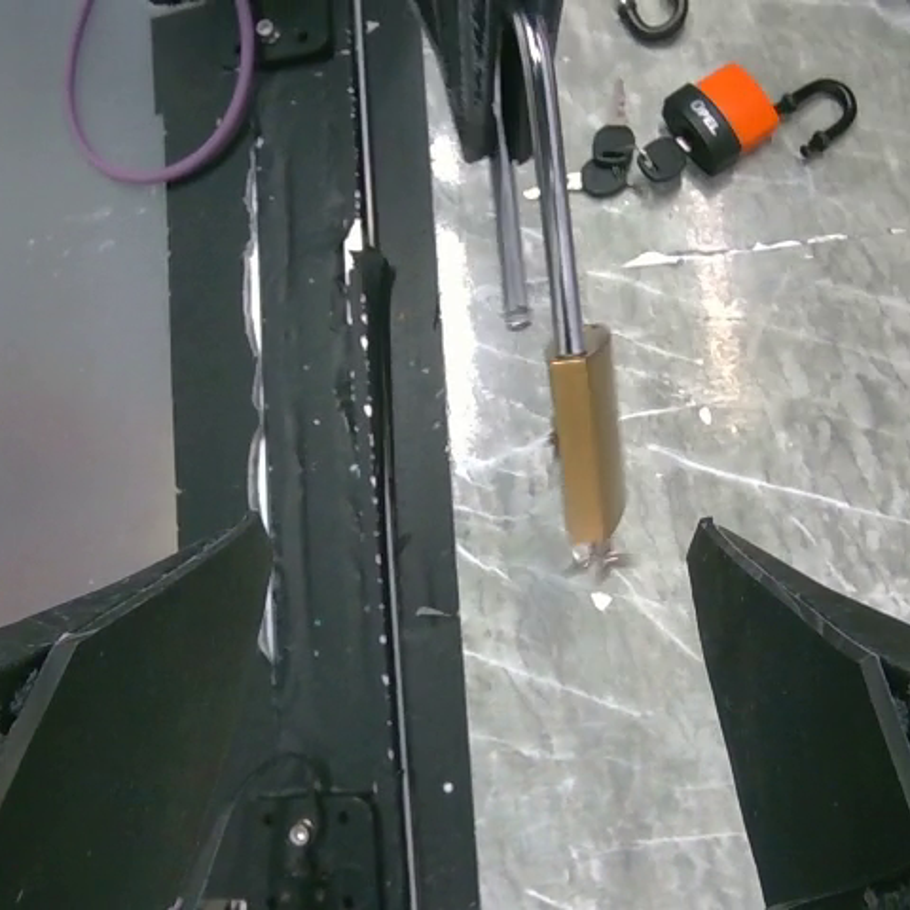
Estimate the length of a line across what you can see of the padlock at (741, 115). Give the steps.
True size ≈ 9.6 cm
Endpoints: (669, 129), (853, 95)
Size in pixels = √((853 - 669)² + (129 - 95)²) = 187 px
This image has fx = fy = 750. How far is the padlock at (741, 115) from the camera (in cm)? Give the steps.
Distance from the camera = focal length · true size / size in pixels = 750 · 9.6 / 187 = 38.5 cm
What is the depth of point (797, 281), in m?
0.377
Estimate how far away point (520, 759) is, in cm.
37.0
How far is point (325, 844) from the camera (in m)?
0.375
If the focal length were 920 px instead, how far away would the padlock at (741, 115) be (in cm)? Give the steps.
Distance from the camera = focal length · true size / size in pixels = 920 · 9.6 / 187 = 47.2 cm
